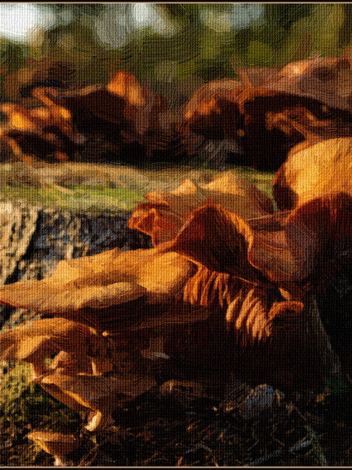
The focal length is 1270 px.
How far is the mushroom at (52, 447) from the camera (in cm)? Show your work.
Edge pixels: (27, 437), (80, 443)
Physical size ~ 2.5 cm
Size in the image = sqrt((80 - 27)**2 + (443 - 437)**2) = 53 px
Depth = focal length * physical size / size in the image = 1270 * 2.5 / 53 = 59.9 cm
